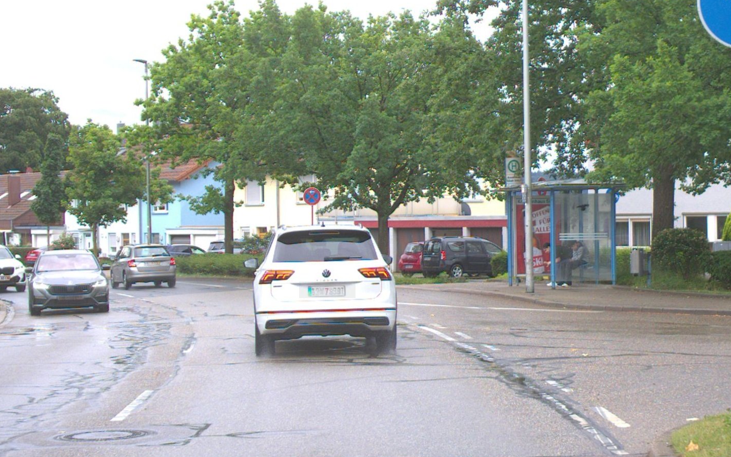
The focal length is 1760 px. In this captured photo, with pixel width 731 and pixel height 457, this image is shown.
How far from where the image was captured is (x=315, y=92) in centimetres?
5701

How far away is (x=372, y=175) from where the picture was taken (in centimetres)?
5567

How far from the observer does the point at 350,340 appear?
21.5m

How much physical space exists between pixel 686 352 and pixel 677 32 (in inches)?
479

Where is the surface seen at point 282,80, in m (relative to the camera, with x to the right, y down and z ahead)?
(-2.72, -4.84, 58.07)

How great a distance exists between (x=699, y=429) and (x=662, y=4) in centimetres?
2091

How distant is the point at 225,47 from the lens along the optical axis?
65.9 m

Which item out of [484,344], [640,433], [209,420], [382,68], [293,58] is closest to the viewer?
[640,433]

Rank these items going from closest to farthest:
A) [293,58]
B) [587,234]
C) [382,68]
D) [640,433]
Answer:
[640,433], [587,234], [382,68], [293,58]

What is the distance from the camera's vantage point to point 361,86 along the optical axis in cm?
5608

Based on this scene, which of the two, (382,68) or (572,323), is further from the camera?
(382,68)

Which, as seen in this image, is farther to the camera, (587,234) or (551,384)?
(587,234)

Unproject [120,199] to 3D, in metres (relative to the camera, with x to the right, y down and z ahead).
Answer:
(-10.87, -1.30, 78.20)

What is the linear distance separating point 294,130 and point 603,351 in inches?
1416

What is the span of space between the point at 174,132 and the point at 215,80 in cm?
388

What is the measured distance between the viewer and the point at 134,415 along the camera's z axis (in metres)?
15.3

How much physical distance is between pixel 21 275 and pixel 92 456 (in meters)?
49.4

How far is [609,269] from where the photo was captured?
41284mm

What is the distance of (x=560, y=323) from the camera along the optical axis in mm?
28472

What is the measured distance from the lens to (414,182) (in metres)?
64.8

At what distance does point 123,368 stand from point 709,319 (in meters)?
11.1

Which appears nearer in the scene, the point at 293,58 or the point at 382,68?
the point at 382,68

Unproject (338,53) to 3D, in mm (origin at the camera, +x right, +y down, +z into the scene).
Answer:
(-919, -5864, 59369)
